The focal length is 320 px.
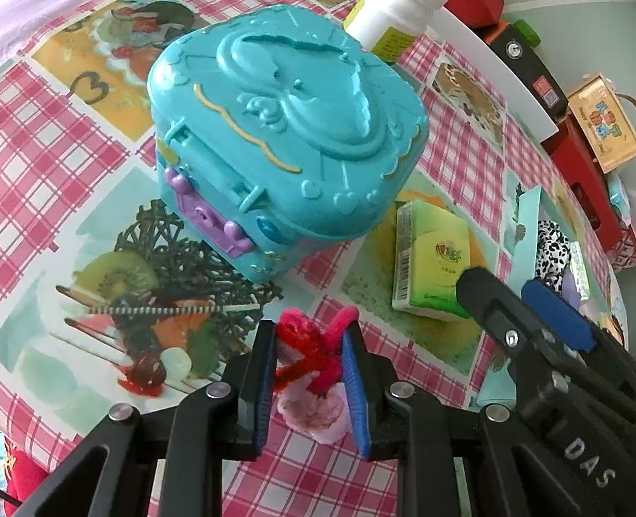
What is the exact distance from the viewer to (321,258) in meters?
0.17

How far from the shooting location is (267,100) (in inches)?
2.78

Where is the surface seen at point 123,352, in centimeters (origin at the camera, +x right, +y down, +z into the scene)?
(-7.9, 3.9, 10.8)

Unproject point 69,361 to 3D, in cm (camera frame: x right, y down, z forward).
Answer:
(-9.9, 4.3, 9.5)

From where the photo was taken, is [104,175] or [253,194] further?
[104,175]

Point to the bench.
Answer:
(21,183)

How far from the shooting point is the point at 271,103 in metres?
0.07

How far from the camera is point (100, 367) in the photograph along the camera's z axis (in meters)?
0.10

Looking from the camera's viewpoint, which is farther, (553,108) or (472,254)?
(553,108)

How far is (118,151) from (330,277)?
0.13 meters

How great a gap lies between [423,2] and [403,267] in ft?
0.63

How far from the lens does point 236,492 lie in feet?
0.35

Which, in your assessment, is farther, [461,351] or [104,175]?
[461,351]

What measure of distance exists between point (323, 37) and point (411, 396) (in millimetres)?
114

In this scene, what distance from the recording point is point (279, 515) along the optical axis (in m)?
0.11

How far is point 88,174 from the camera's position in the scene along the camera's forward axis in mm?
121

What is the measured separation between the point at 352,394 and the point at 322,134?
71 mm

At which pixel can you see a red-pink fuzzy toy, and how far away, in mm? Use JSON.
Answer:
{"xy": [312, 380], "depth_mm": 112}

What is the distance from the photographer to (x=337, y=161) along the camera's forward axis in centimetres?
7.7
